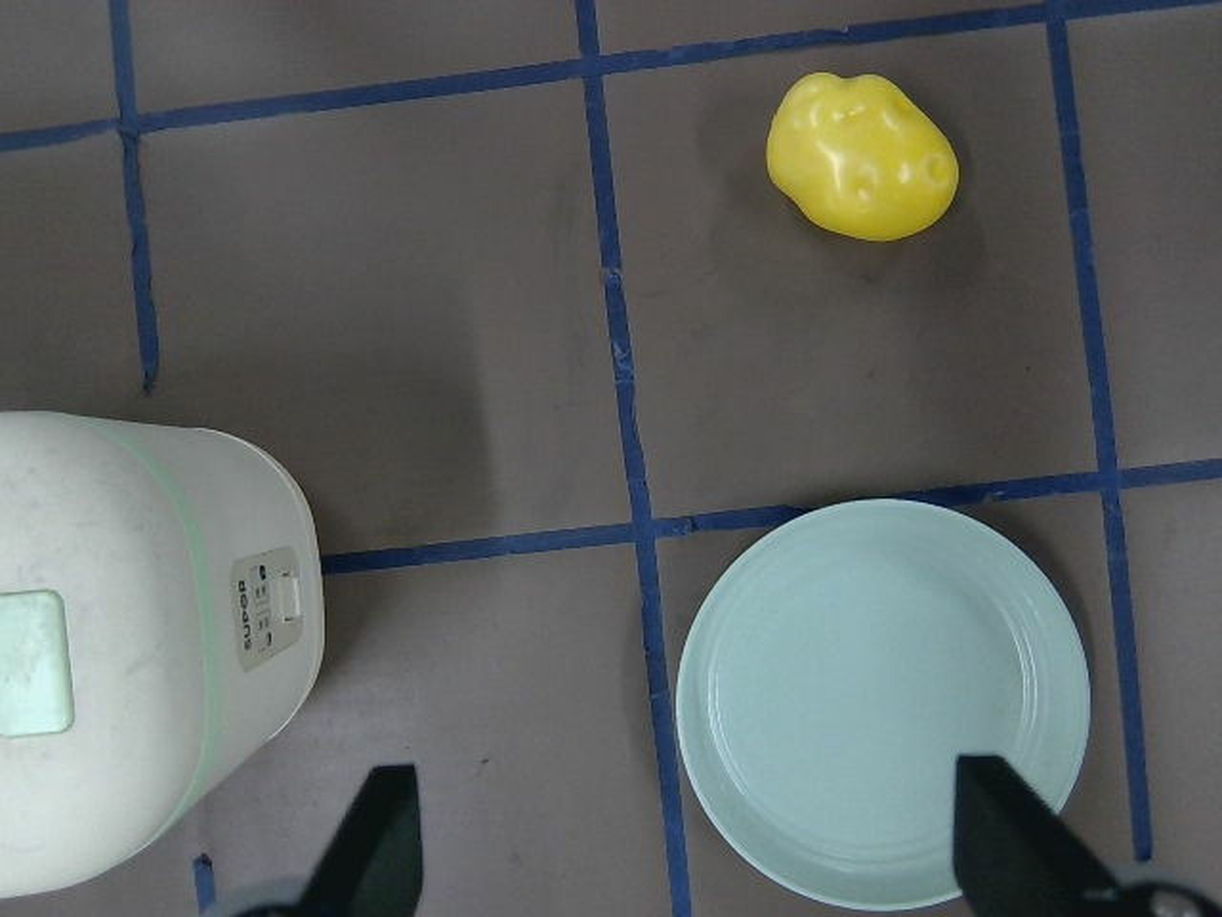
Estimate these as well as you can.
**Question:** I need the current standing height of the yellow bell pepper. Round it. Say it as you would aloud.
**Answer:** five centimetres

